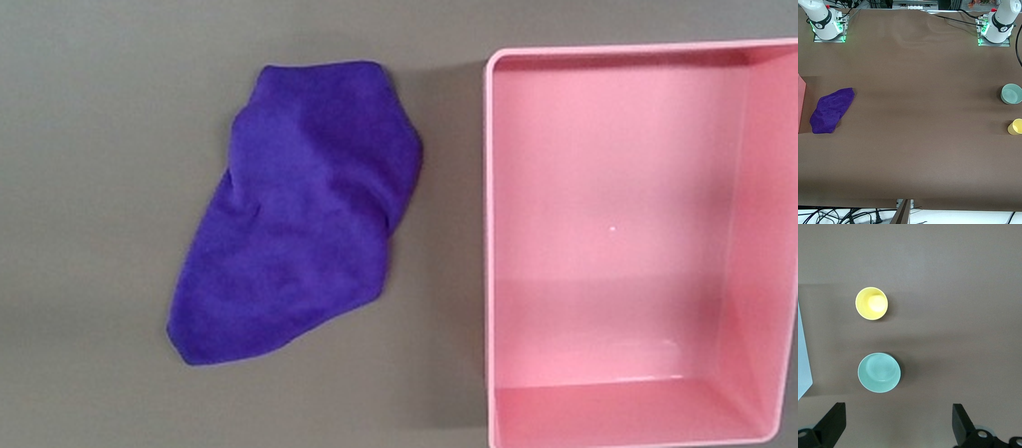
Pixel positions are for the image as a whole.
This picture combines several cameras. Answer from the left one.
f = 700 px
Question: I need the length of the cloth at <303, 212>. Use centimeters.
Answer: 28.1

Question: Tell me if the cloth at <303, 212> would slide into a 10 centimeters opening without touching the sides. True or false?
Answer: False

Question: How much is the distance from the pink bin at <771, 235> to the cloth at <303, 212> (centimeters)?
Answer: 38.4

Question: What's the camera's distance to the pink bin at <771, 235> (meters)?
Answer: 0.560

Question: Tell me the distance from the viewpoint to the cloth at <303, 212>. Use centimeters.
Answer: 59.8

